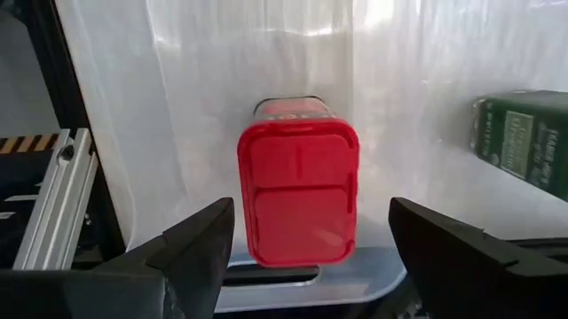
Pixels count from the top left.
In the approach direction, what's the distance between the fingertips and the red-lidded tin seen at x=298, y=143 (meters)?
The fingertips would draw level with the red-lidded tin seen at x=298, y=143 after a forward move of 0.006 meters.
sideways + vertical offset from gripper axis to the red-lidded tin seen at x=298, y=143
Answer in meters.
To center the red-lidded tin seen at x=298, y=143 on the tool axis, the gripper moves 0.005 meters left and 0.025 meters up.
